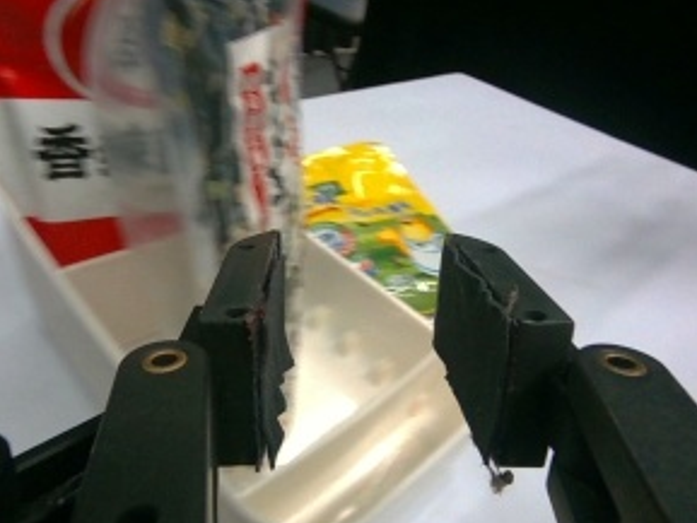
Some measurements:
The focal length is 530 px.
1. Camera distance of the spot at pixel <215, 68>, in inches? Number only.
5.8
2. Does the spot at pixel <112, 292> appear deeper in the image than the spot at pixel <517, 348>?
Yes.
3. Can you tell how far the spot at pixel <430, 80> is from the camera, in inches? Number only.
29.9
